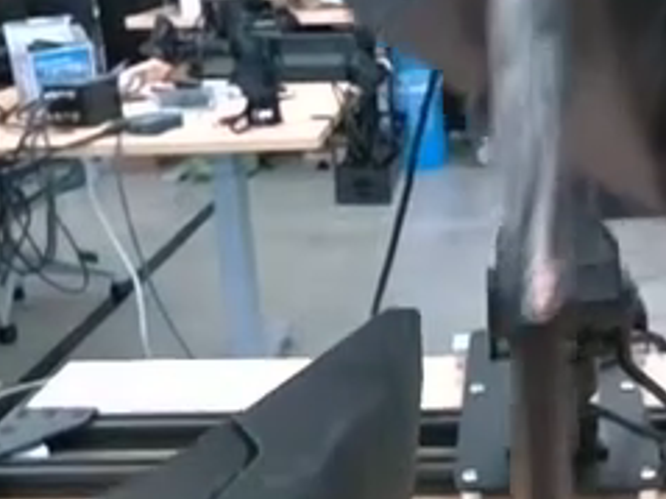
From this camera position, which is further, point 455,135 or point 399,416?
point 455,135

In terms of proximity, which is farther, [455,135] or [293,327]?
[455,135]

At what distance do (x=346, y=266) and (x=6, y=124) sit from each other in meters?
1.434

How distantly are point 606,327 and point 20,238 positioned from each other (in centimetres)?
279.8

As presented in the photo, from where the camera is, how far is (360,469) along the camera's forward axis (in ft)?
0.261

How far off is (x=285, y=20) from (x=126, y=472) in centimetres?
167.1

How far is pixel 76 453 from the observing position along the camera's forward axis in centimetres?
63.8

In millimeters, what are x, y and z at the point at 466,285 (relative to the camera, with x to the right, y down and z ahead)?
(459, 122, 3030)

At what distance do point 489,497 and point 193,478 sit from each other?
1.662 feet

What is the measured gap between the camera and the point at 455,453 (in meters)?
0.586

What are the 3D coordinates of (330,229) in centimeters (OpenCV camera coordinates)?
(0.5, -7.9, 360.5)

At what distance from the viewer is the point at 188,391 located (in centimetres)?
70.7

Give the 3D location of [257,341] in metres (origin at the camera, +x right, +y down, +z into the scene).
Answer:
(-0.184, 0.240, 2.478)

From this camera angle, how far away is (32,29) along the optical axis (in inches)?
89.43

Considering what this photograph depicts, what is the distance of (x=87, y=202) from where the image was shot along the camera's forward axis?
3.258 m

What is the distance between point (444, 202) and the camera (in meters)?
3.904

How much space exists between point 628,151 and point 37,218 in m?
3.155

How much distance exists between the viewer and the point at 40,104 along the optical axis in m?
2.096

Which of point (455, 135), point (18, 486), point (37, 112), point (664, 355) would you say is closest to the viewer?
point (18, 486)

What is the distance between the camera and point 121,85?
2.235 m

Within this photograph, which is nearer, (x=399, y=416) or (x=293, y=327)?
(x=399, y=416)

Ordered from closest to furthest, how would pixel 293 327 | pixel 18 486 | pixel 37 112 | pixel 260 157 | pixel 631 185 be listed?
pixel 631 185, pixel 18 486, pixel 260 157, pixel 37 112, pixel 293 327

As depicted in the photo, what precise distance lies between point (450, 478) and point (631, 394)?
0.141m
